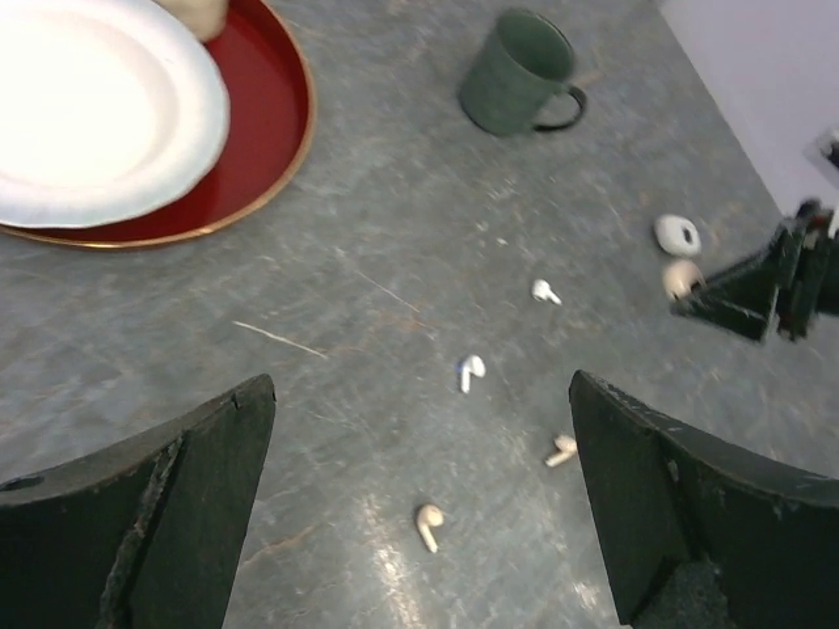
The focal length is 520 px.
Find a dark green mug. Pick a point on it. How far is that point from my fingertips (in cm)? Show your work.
Where the fingertips would meet: pixel (421, 380), depth ≈ 14.9 cm
Dark green mug: pixel (502, 85), depth ≈ 48.5 cm
Ahead = object depth - fingertip depth = 48.5 - 14.9 = 33.6 cm
Right of the fingertips ≈ 7.3 cm
Down from the fingertips ≈ -23.8 cm
Distance = √(ahead² + right² + down²) = √(33.6² + 7.3² + (-23.8)²) = 41.8 cm
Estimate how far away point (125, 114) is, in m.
0.366
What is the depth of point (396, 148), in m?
0.483
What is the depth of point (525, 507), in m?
0.403
